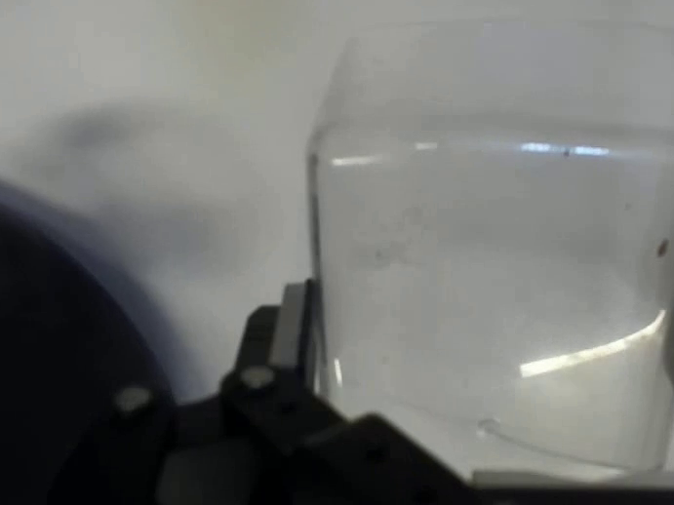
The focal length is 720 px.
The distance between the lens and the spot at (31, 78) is 28.3 centimeters.
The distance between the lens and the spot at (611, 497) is 9.5 centimeters.
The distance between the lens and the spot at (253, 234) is 27.9 centimeters.
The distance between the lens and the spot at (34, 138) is 29.5 centimeters.
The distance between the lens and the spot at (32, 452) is 24.5 centimeters.
